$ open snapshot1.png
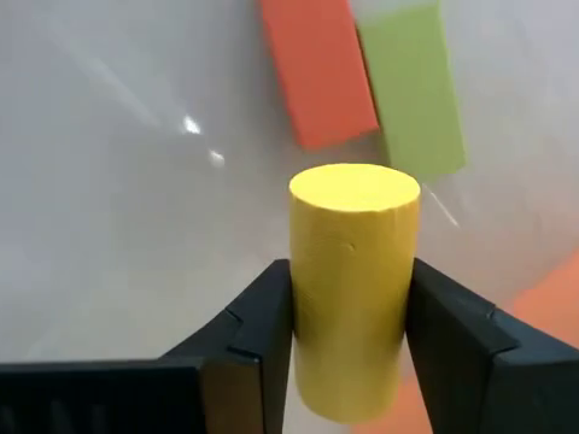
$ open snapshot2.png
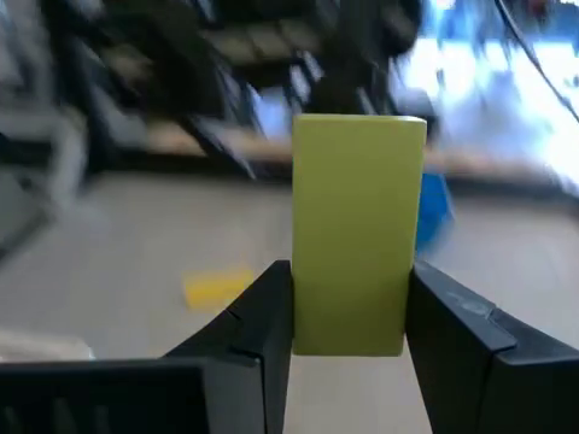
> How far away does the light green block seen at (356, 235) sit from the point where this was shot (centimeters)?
Approx. 8.7 cm.
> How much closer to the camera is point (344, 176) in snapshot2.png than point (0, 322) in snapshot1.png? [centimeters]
9.4 cm.
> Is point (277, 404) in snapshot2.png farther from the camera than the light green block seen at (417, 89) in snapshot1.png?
Nope.
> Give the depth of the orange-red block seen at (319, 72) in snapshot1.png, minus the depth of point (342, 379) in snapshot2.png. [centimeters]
-18.5 cm.
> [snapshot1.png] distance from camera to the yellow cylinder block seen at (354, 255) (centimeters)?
Approx. 7.9 cm.
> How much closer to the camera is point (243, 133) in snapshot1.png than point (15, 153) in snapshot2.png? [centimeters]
50.9 cm.
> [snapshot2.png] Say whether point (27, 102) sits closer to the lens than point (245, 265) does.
Nope.
